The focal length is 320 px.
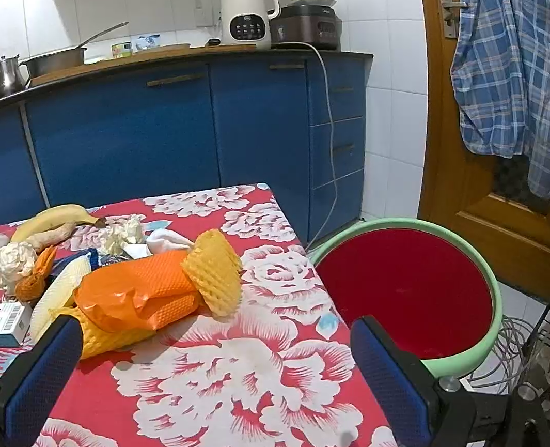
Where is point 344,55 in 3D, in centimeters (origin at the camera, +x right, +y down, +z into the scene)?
(28.7, -63.2, 107.5)

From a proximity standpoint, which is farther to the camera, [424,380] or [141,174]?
[141,174]

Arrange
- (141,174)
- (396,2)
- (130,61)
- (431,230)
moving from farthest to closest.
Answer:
(396,2) > (141,174) > (130,61) > (431,230)

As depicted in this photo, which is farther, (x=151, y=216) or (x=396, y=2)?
(x=396, y=2)

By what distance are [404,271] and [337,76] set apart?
908 millimetres

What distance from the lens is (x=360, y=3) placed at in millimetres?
1085

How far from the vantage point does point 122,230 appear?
0.339 metres

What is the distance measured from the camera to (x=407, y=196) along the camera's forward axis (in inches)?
52.31

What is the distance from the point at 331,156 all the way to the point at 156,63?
0.767m

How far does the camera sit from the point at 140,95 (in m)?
0.651

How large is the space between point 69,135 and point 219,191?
376mm

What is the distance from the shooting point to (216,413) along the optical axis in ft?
0.605

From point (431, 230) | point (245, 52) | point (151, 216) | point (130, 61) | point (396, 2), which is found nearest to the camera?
point (431, 230)

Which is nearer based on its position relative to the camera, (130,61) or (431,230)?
(431,230)

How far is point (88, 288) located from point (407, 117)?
130.1cm

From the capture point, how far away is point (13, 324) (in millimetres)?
213

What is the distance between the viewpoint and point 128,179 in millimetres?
701

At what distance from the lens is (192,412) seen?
0.603ft

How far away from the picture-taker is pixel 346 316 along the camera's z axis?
486mm

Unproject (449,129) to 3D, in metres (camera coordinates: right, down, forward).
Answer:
(0.677, -0.347, 1.044)

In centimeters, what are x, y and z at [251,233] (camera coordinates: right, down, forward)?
(-2.9, 1.2, 40.0)

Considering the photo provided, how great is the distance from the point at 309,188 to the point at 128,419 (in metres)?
1.072

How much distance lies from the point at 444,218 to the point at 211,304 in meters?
1.217
